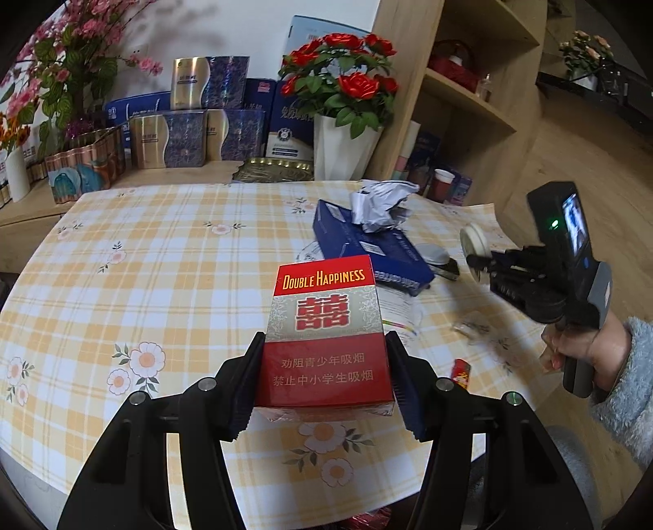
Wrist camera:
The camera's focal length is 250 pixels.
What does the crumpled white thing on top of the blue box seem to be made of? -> It looks like it is made of paper or tissue.
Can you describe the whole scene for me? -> A table with a yellow and white checked floral cloth has a red and silver pack held between black gripper jaws, with a blue box and a few small items nearby. Behind it are stacked boxes, flowers and wooden shelves. On the right, a person's hand holds a black handheld device with a small lit screen.
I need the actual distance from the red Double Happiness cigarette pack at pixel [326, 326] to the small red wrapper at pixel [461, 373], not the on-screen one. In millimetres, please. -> 219
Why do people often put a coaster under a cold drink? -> A coaster catches the moisture that drips off the glass, so it doesn't mark the table.
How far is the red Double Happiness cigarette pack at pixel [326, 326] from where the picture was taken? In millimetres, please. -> 111
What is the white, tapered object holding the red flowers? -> It is a flower pot.
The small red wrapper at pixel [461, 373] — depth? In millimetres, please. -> 237
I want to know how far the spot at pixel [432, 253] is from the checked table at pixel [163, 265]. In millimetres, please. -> 404
